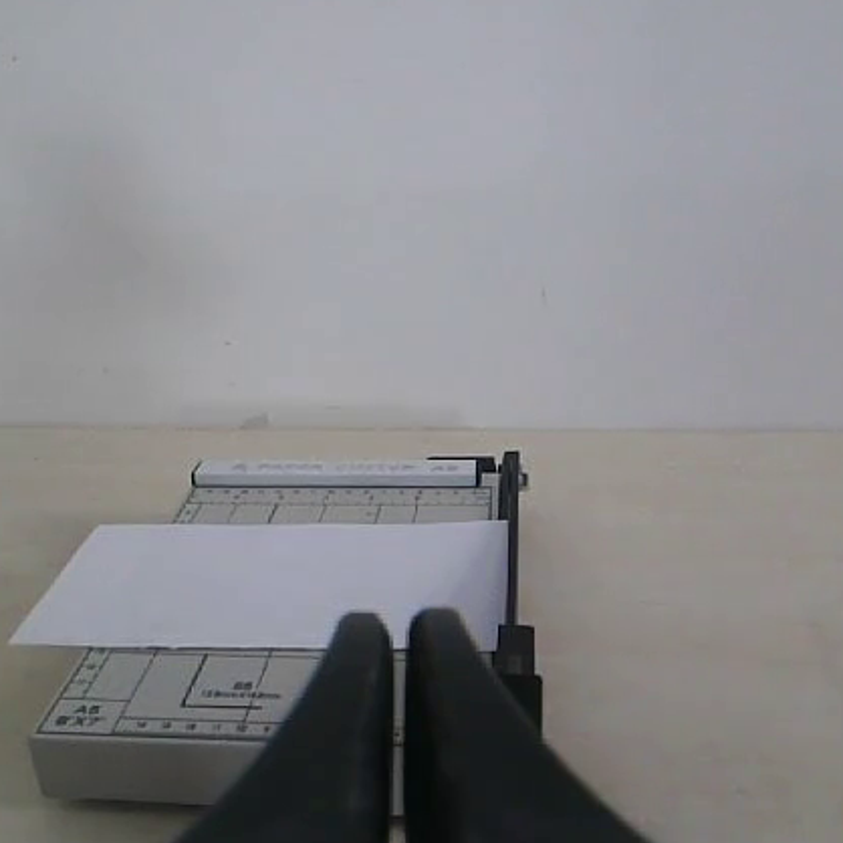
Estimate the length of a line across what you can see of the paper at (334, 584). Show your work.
Physical size ≈ 21.8 cm
Endpoints: (53, 584), (505, 584)
Apparent size = 505 - 53 = 452 px
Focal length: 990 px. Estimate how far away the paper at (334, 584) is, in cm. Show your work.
Distance = focal length · physical size / apparent size = 990 · 21.8 / 452 = 47.7 cm
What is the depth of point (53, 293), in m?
0.698
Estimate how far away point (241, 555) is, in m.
0.499
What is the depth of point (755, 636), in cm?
47.6
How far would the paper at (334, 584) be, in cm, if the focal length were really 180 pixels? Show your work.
Distance = focal length · physical size / apparent size = 180 · 21.8 / 452 = 8.7 cm
